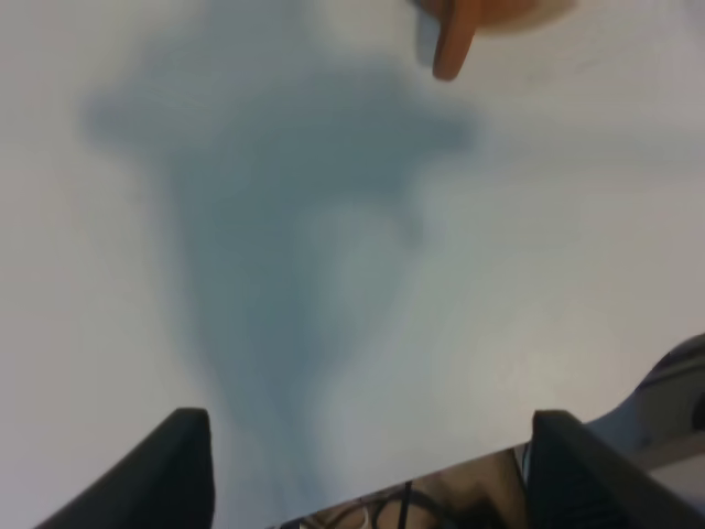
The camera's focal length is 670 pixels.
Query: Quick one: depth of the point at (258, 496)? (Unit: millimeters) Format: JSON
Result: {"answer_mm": 361}
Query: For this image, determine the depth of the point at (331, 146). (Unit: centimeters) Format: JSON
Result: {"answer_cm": 35.4}
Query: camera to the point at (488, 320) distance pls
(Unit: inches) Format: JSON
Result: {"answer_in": 13.8}
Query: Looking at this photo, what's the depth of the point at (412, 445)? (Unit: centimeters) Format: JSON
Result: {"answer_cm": 35.5}
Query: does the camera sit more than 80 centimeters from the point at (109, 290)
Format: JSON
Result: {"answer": false}
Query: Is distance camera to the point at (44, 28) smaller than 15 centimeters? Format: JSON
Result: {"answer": false}
